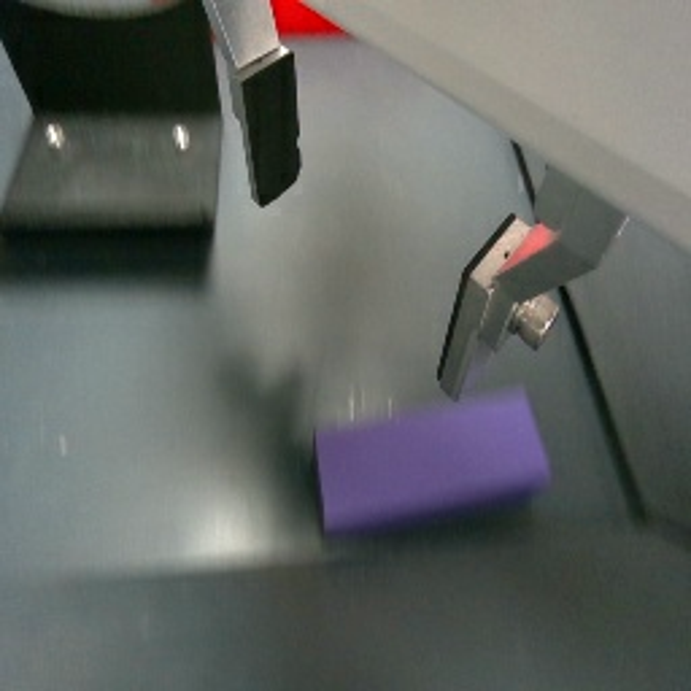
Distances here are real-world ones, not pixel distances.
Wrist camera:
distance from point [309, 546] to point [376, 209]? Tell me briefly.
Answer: The Euclidean distance from point [309, 546] to point [376, 209] measures 16.0 cm.
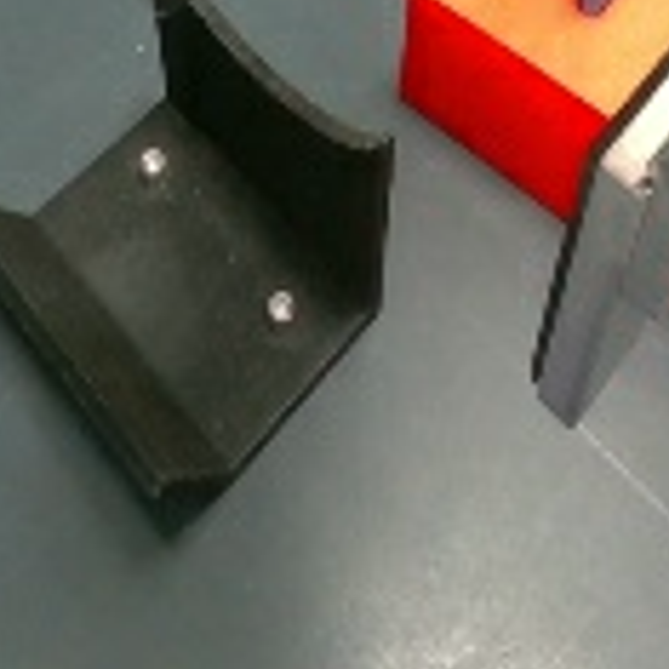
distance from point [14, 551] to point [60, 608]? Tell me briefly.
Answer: The Euclidean distance from point [14, 551] to point [60, 608] measures 2.3 cm.
